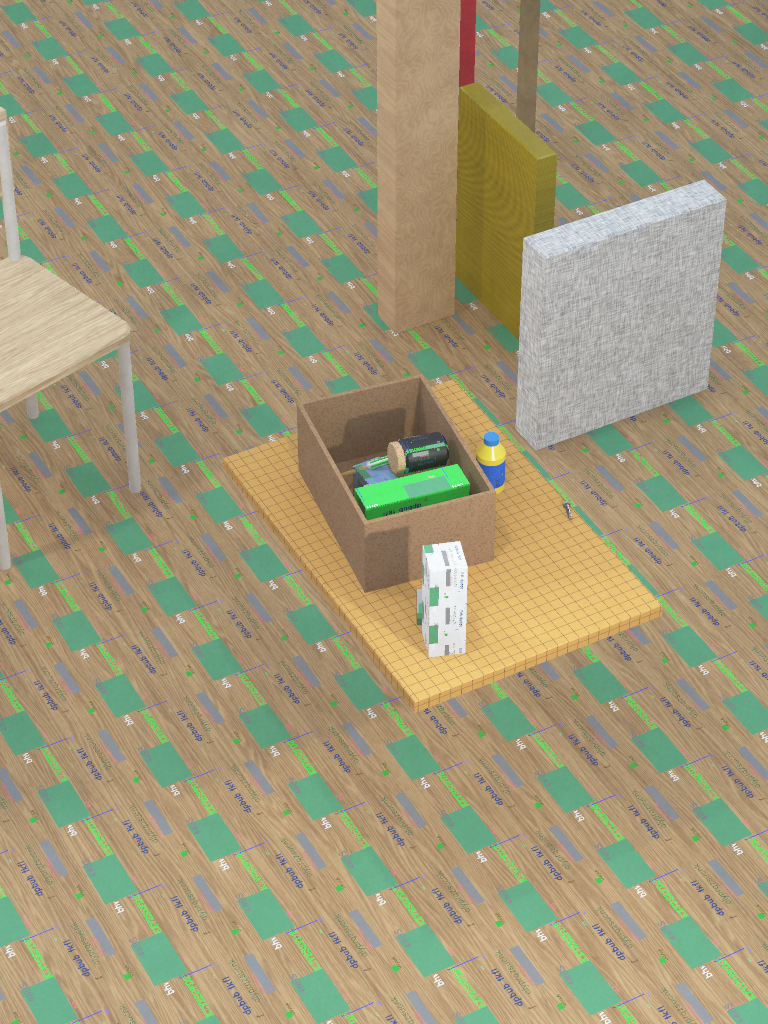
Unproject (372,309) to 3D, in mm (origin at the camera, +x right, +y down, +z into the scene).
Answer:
(-29, -510, 6538)

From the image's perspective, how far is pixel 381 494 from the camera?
4829mm

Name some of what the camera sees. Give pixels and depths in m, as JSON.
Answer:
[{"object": "bottle", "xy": [492, 460], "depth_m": 5.002}, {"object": "screwdriver", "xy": [369, 466], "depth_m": 4.980}]

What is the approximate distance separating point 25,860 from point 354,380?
1.672m

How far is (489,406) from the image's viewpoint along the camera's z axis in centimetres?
624.1

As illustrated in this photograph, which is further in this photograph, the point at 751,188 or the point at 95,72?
the point at 95,72

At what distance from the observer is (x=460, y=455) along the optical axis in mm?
4932

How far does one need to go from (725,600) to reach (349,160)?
6.402ft

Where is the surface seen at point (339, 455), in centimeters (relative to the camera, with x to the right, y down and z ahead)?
(-8.8, -11.1, 511.7)

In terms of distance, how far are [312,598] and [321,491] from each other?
0.785 metres

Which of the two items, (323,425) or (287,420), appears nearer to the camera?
(323,425)

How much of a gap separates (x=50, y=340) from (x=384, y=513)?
1190 mm

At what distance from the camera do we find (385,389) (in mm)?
5052

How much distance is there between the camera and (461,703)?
5481mm

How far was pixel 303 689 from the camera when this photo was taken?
551.4cm

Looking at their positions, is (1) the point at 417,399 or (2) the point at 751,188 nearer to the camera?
(1) the point at 417,399

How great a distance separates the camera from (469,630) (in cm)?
476.9

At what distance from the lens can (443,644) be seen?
469.9cm
